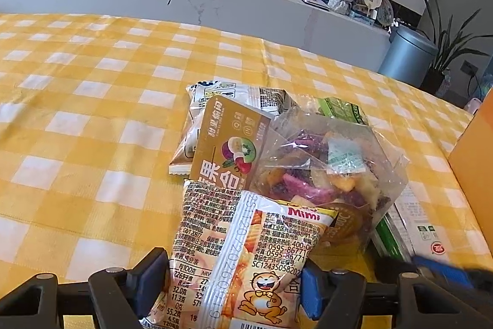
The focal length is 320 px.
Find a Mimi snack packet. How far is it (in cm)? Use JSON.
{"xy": [242, 246], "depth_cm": 12.8}
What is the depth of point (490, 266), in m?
0.213
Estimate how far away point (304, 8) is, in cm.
135.9
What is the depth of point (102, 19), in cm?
39.0
